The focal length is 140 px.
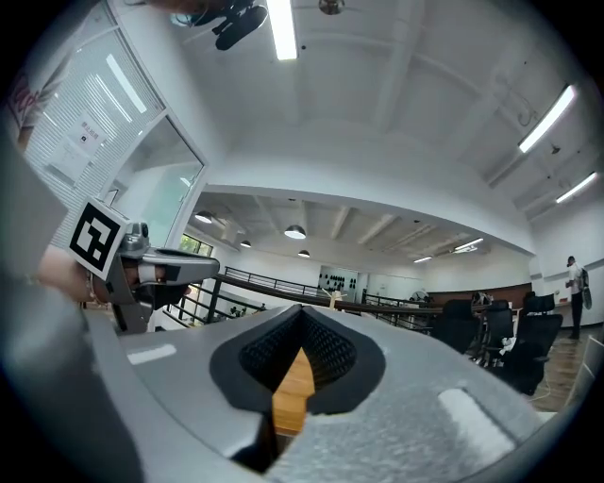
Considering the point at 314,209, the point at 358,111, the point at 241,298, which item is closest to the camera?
the point at 358,111

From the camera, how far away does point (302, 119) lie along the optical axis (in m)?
2.13

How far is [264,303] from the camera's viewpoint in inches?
256.18

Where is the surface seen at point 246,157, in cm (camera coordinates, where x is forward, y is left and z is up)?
(200.2, 87.5, 124.2)

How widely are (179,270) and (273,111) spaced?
2865 mm

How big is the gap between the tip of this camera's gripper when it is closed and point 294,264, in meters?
6.98

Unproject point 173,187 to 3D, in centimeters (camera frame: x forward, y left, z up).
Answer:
(142.7, 167.8, 63.2)

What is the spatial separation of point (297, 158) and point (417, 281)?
8287mm

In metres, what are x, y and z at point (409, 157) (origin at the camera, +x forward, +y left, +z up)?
(1.831, -1.736, 1.284)

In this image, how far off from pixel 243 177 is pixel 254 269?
5.90 meters

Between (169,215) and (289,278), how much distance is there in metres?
5.90

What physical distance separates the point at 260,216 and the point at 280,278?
3.11 meters

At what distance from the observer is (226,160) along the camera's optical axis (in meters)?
2.02

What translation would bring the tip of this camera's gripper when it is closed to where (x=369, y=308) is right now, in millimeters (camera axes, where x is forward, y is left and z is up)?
(1149, -674, -676)

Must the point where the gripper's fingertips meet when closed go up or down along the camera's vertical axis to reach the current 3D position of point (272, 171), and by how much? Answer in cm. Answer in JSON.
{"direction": "up", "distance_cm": 94.4}

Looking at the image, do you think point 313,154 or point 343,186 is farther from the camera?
point 313,154

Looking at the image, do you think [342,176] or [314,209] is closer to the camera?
[342,176]

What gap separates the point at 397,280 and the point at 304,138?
7.56 metres

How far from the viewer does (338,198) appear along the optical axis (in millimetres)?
1680

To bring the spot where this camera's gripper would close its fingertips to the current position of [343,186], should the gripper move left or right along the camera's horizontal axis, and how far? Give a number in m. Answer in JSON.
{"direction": "right", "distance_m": 0.523}

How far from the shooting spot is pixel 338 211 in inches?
196.24

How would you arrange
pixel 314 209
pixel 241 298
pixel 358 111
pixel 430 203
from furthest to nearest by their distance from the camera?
pixel 241 298
pixel 314 209
pixel 358 111
pixel 430 203

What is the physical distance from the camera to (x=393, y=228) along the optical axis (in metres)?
4.90

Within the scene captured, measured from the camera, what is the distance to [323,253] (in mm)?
7032

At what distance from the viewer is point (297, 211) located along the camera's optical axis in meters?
5.25

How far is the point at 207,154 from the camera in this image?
1.67 metres
